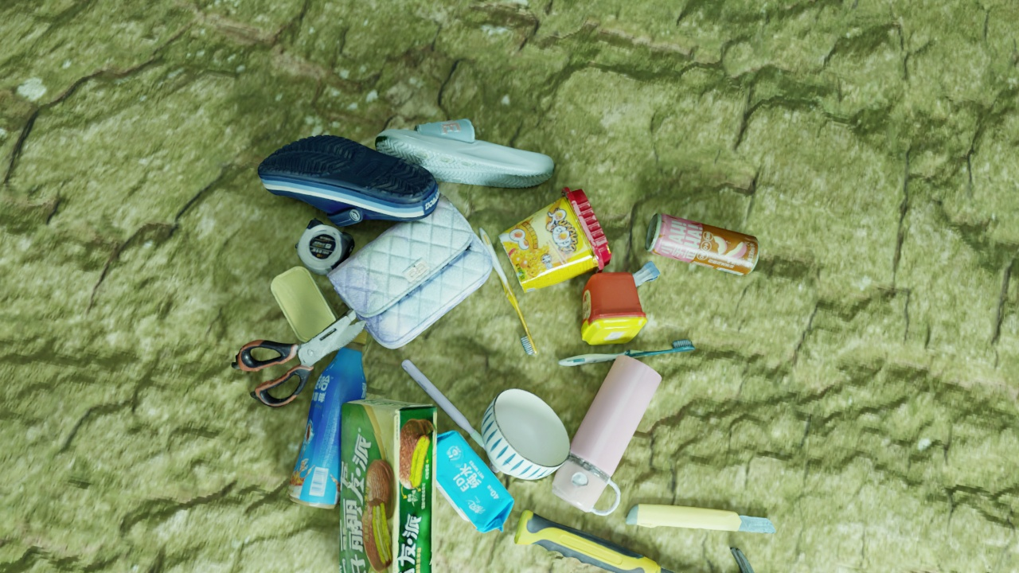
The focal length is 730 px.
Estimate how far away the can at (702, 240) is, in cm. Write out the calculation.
Edge pixels: (647, 231), (758, 258)
True size parallel to the image plane ≈ 15.9 cm
Size in the image = sqrt((758 - 647)^2 + (258 - 231)^2) = 114 px
Depth = focal length * true size / size in the image = 730 * 15.9 / 114 = 101.8 cm
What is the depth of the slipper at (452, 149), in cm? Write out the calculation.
Edge pixels: (373, 144), (554, 162)
True size parallel to the image plane ≈ 24.6 cm
Size in the image = sqrt((554 - 373)^2 + (162 - 144)^2) = 182 px
Depth = focal length * true size / size in the image = 730 * 24.6 / 182 = 98.7 cm
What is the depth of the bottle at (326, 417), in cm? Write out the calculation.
Edge pixels: (351, 347), (309, 506)
True size parallel to the image plane ≈ 20.3 cm
Size in the image = sqrt((351 - 309)^2 + (506 - 347)^2) = 164 px
Depth = focal length * true size / size in the image = 730 * 20.3 / 164 = 90.4 cm
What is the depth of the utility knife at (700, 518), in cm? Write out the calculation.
Edge pixels: (627, 514), (771, 521)
True size parallel to the image plane ≈ 18.7 cm
Size in the image = sqrt((771 - 627)^2 + (521 - 514)^2) = 144 px
Depth = focal length * true size / size in the image = 730 * 18.7 / 144 = 94.8 cm
